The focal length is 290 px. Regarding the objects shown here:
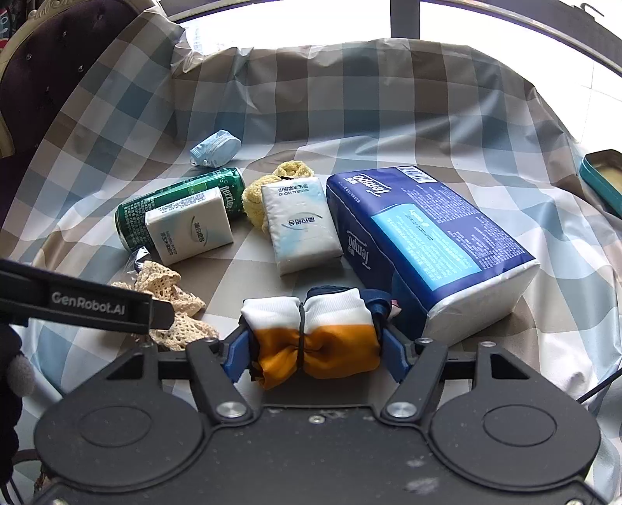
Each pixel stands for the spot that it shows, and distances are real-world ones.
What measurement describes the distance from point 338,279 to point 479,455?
0.197 m

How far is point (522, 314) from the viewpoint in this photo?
0.180m

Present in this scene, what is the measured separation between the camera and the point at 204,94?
0.478m

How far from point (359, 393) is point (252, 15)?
0.892 meters

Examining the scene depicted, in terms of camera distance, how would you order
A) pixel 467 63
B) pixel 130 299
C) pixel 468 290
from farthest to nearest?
pixel 467 63, pixel 468 290, pixel 130 299

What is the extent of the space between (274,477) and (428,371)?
0.170ft

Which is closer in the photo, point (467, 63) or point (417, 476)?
point (417, 476)

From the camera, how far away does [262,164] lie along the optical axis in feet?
1.386

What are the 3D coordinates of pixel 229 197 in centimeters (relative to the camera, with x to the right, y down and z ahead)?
(-9.1, -6.0, 28.6)

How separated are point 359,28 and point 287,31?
0.618 ft

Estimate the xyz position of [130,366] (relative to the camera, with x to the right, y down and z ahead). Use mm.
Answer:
(-58, 34, 71)

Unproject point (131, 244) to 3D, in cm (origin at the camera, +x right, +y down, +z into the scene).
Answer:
(-19.0, -1.2, 25.2)

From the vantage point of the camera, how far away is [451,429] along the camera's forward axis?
4.7 cm

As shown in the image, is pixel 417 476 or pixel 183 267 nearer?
pixel 417 476

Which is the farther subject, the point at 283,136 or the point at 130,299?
the point at 283,136

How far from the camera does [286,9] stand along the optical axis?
576 millimetres

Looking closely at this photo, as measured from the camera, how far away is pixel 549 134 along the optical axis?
0.378m

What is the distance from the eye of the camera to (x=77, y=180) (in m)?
0.407

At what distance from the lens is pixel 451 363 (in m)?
0.084

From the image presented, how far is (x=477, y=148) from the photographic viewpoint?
0.431 meters

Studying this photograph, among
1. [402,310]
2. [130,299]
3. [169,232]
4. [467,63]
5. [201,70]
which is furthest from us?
[201,70]

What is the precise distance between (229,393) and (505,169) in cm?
51.8

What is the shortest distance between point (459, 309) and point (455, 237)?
0.171 ft
